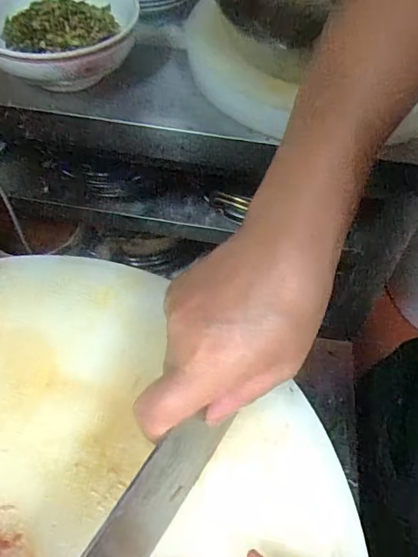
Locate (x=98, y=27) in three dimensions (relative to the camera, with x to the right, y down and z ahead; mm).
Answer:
(-150, -342, 642)

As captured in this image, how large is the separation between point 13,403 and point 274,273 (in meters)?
0.21

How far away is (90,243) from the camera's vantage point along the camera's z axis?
1.05 m

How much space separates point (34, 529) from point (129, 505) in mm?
55

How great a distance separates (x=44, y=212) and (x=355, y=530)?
0.87 m

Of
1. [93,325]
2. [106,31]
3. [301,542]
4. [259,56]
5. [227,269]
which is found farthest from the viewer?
[106,31]

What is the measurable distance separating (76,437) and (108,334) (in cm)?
7.5

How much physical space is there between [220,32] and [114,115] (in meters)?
0.18

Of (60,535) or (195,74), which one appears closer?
(60,535)

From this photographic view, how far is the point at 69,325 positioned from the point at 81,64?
0.35 metres

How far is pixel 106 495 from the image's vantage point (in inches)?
11.69

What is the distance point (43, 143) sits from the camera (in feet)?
2.57

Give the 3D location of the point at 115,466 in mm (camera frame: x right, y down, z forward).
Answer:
(-59, 118, 306)

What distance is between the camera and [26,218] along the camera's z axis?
99.6cm

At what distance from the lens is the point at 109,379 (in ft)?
1.10

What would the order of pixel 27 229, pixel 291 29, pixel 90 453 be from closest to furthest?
pixel 90 453
pixel 291 29
pixel 27 229

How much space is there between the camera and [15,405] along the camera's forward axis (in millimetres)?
328

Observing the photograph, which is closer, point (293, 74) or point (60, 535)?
point (60, 535)

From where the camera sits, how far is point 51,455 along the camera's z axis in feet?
1.02

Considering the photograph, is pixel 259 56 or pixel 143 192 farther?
pixel 143 192

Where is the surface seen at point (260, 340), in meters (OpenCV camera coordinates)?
(0.024, 0.028, 0.219)

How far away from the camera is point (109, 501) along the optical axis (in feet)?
0.97

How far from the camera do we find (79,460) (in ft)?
1.01
